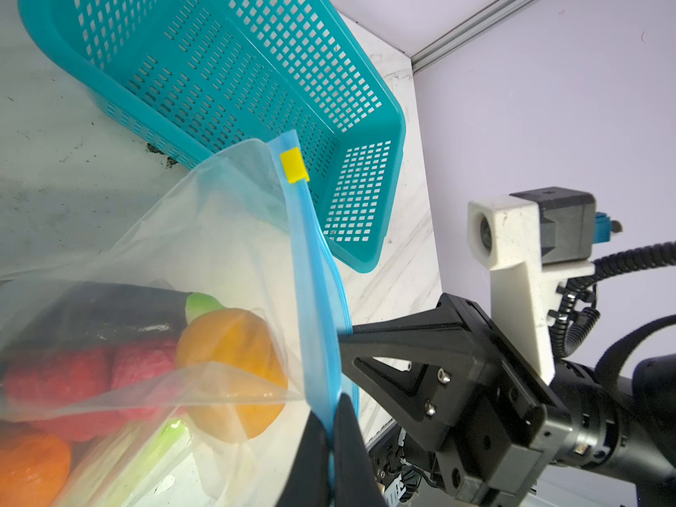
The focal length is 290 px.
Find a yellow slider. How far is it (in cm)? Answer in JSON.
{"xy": [293, 164], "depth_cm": 13.2}
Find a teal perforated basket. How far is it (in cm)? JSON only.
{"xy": [242, 87], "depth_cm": 36.9}
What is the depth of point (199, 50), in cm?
33.3
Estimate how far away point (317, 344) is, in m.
0.09
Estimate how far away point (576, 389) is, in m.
0.16
